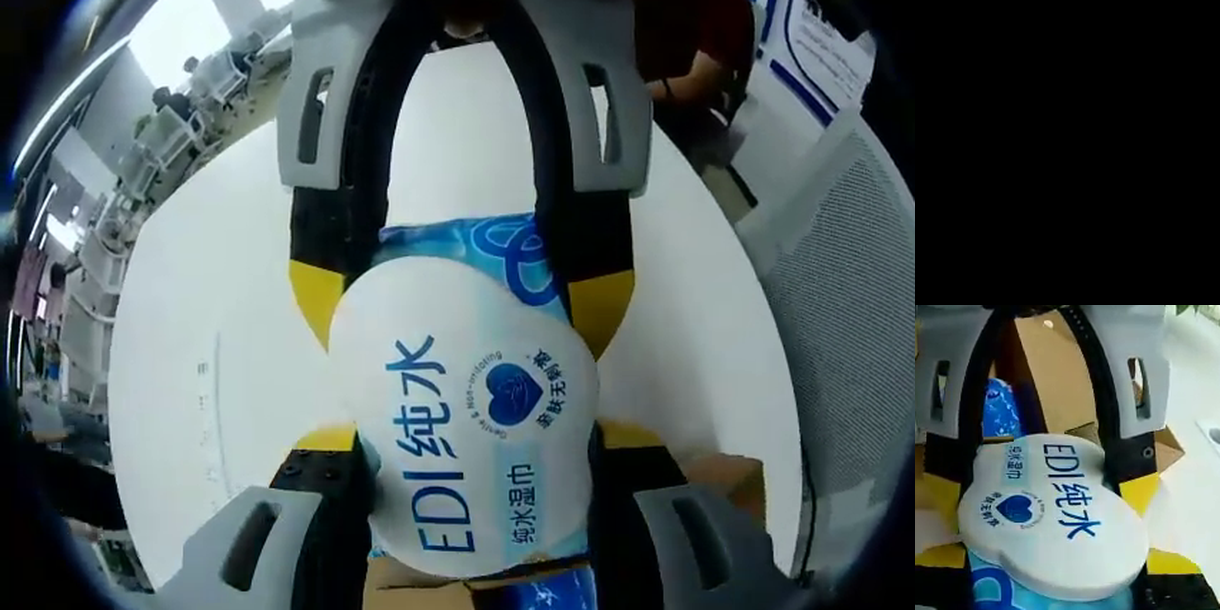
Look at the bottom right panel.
depth to the pack at pixel (1051,534): 0.09 m
camera-to-open brown shoe box at pixel (1051,370) distance: 0.28 m
point-to-point distance the open brown shoe box at pixel (1051,370)–the pack at pixel (1051,534): 0.23 m
direct distance point (1205,391)–point (1124,461): 0.45 m
point (1011,379) ↔ point (982,379) distance: 0.23 m
d(point (1167,512), point (1211,498)): 0.07 m
